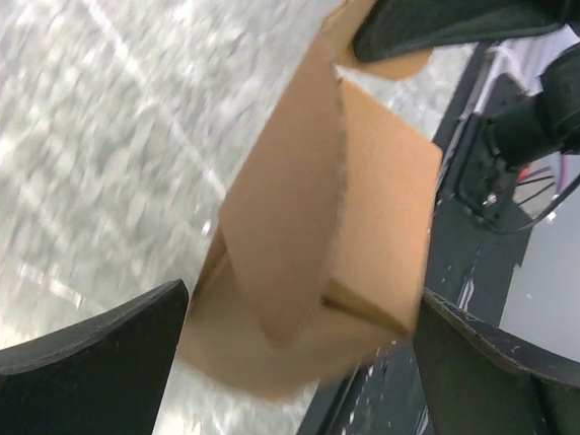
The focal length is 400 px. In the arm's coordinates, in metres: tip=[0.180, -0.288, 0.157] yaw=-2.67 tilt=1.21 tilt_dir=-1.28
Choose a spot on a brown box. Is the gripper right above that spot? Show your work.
Brown box: pixel (311, 279)
Spot straight below the gripper: (296, 293)
Offset right in the picture ≈ -0.015 m (measured in the arm's xy plane; from this camera angle, the point appears right of the landing spot)
Offset up in the picture ≈ -0.005 m (measured in the arm's xy plane; from this camera angle, the point appears above the landing spot)
Picture right, in the arm's axes = (cos(yaw), sin(yaw)) = (cos(-2.67), sin(-2.67)) = (-0.891, -0.454)
Picture up, in the arm's axes = (-sin(yaw), cos(yaw)) = (0.454, -0.891)
Move = offset right * picture right + offset up * picture up = -0.015 * (-0.891, -0.454) + (-0.005) * (0.454, -0.891) = (0.011, 0.011) m
Target = tip + move = (0.180, -0.288) + (0.011, 0.011) = (0.191, -0.277) m
Distance to move = sqrt(0.011^2 + 0.011^2) = 0.016 m
Lined up (within 0.02 m)? 0.016 < 0.02, so yes
